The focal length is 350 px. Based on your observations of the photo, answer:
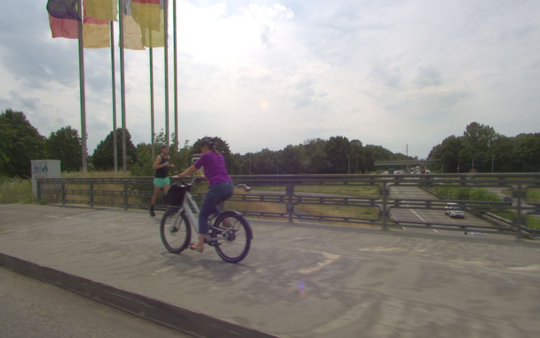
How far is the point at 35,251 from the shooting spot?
626 centimetres

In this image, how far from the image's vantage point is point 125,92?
28240 mm

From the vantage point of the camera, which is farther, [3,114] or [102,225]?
[3,114]

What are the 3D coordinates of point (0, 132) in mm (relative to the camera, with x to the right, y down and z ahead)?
(-41187, -5267, 54831)

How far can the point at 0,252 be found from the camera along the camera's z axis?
6.30 metres

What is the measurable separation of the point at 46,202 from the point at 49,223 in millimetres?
6619

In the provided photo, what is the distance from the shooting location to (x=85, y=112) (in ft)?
94.6

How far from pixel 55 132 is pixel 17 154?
1231cm

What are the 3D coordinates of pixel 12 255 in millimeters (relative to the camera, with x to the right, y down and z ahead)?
(-4398, 1407, 6090)

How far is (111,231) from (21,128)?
7084cm

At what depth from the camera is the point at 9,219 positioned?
35.7 feet

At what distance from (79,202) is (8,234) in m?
5.93

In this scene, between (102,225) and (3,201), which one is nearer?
(102,225)

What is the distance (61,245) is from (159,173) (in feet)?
11.4

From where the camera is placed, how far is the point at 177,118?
3402 cm

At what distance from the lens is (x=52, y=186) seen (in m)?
15.4

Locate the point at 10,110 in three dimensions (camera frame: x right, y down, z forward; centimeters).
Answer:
(-4714, -1009, 6521)

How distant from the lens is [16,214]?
11916mm

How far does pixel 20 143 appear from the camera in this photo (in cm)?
6276

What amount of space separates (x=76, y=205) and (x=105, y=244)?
846 cm

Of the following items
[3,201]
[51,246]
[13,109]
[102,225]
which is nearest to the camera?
[51,246]

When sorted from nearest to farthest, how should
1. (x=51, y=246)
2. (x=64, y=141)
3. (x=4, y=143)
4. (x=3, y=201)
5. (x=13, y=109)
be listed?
(x=51, y=246) < (x=3, y=201) < (x=4, y=143) < (x=13, y=109) < (x=64, y=141)

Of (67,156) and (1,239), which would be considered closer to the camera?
(1,239)
